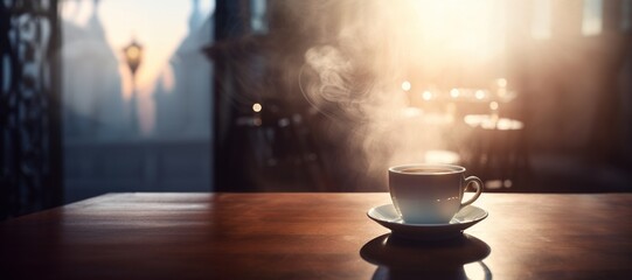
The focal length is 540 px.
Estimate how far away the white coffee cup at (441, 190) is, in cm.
75.9
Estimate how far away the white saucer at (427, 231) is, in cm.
71.6
